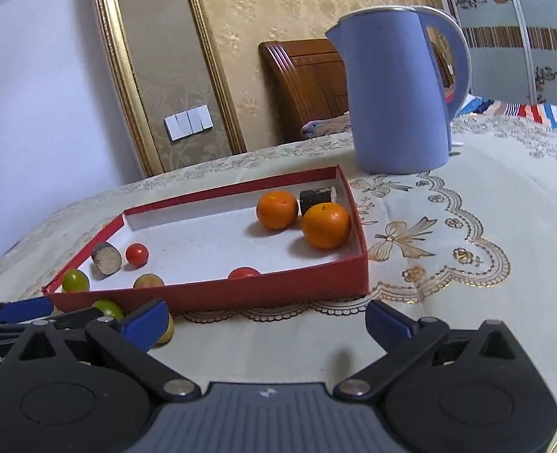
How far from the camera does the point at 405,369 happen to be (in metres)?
0.063

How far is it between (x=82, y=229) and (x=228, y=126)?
2.471ft

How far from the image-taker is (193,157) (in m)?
1.057

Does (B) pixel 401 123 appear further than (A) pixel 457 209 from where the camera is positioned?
Yes

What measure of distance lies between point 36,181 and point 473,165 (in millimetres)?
1202

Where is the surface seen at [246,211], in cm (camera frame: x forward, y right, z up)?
(36.7, -3.9, 1.9)

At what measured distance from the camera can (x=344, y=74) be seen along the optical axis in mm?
1324

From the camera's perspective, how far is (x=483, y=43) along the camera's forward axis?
7.249 feet

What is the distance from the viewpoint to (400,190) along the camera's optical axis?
32.4cm

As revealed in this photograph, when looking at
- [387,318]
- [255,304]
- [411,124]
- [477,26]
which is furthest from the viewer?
[477,26]

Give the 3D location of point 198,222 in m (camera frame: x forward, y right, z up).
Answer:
(0.374, -0.102, 0.006)

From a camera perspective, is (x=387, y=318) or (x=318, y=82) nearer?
(x=387, y=318)

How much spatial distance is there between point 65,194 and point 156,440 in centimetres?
112.0

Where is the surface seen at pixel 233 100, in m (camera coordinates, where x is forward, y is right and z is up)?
(1.136, -0.179, 0.513)

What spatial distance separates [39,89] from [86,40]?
9.76 inches

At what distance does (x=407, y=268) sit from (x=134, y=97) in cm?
99.0

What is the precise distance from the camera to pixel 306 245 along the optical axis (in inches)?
10.59

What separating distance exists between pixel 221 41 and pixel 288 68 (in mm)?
306

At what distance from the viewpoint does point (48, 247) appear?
1.538 ft

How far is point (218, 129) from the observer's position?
109.0 cm

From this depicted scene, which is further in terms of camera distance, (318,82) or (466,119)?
(318,82)

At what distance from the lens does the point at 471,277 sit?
17.8 cm

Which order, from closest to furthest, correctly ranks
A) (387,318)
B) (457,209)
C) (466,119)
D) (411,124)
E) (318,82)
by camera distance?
(387,318) → (457,209) → (411,124) → (466,119) → (318,82)
